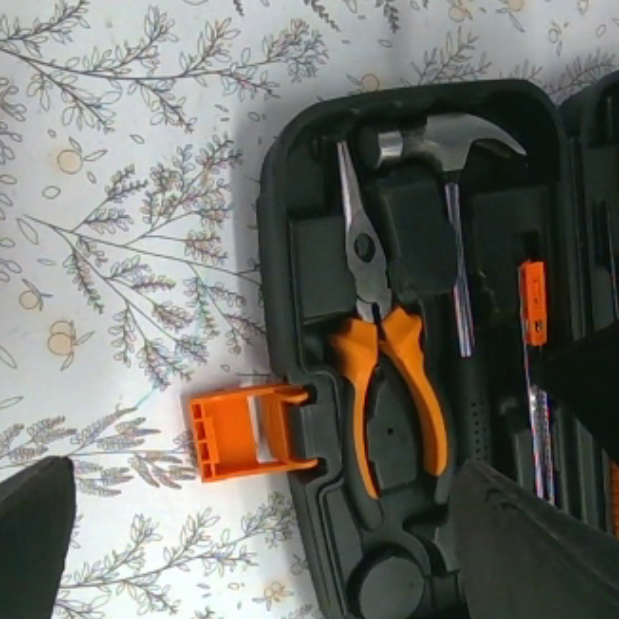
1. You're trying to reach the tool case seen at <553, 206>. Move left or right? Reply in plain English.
From what I can see, right.
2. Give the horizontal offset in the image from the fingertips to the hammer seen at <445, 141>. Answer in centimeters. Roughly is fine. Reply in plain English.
7 cm to the right, more or less.
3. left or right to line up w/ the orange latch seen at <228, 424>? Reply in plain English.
It's left for the orange latch seen at <228, 424>.
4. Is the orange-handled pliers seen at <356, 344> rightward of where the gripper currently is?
yes
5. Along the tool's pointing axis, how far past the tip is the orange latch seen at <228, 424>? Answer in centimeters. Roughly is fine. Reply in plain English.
10 cm from the fingertips.
